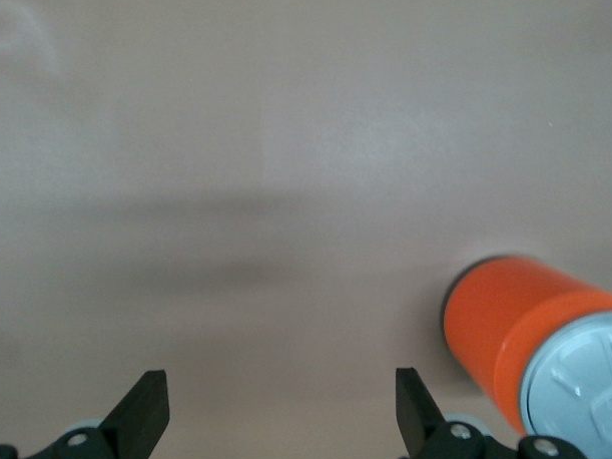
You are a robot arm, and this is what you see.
I want to know how far the point at [365, 101] is from the camera. Give it in inches. Answer in a sentence.
The point at [365, 101] has a depth from the camera of 20.5 inches.
Is the camera more than 48 inches away from the point at [166, 253]?
Nope.
Find the depth of the point at [71, 259]. Give it in inches. Answer in a sentence.
The distance between the lens and the point at [71, 259] is 22.2 inches.
Depth to the point at [472, 139], please. Give it in inches. Answer in a sentence.
The range from the camera to the point at [472, 139] is 20.6 inches.
Need depth of the point at [491, 268] from the camera. Give it in inches. Answer in a sentence.
Relative to the camera, the point at [491, 268] sits at a depth of 20.2 inches.
Range to the point at [93, 269]? Give it in inches. Answer in a sentence.
The camera sees the point at [93, 269] at a depth of 22.3 inches.
Check whether the distance from the camera to the point at [490, 102] is below 8.9 inches.
Nope.
